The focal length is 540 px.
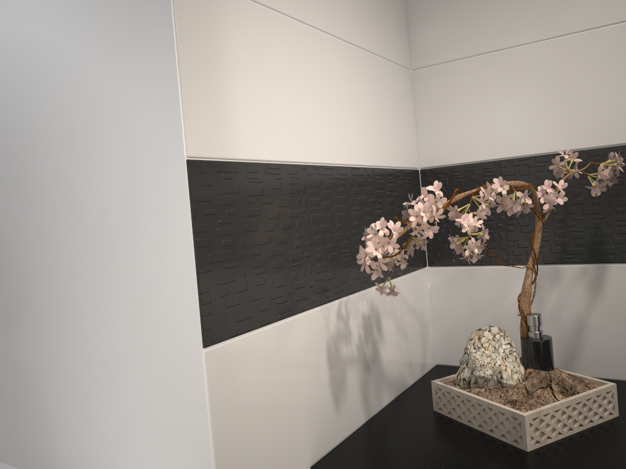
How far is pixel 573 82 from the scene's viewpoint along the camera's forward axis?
1.31 metres

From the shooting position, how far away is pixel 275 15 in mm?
993

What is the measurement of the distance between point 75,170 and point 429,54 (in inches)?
39.4

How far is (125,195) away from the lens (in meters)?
0.86

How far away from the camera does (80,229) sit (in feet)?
3.05

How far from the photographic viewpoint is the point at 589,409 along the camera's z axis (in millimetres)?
1066

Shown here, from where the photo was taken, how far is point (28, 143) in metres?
1.00

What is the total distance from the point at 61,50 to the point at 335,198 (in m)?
0.58

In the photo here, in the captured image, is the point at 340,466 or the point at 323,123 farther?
the point at 323,123

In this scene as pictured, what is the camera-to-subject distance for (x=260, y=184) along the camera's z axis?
3.03ft

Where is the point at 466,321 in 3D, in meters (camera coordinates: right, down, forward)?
(0.42, 0.29, 1.49)

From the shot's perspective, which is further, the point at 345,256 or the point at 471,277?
the point at 471,277

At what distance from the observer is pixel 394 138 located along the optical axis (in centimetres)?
140

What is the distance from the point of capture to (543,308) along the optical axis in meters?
1.38

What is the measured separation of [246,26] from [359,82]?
40 centimetres

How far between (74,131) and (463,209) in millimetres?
993

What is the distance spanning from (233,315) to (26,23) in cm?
66

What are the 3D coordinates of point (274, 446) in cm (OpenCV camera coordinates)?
(-6, 39, 91)

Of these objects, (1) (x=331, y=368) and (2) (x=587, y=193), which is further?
(2) (x=587, y=193)

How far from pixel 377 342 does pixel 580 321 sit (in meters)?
0.52

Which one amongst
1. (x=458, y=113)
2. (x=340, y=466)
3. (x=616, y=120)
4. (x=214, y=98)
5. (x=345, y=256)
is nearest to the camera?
(x=214, y=98)

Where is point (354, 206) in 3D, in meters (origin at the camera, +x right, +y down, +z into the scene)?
(0.09, -0.02, 1.20)

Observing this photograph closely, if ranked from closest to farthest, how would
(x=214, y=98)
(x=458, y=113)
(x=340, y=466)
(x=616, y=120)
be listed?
1. (x=214, y=98)
2. (x=340, y=466)
3. (x=616, y=120)
4. (x=458, y=113)
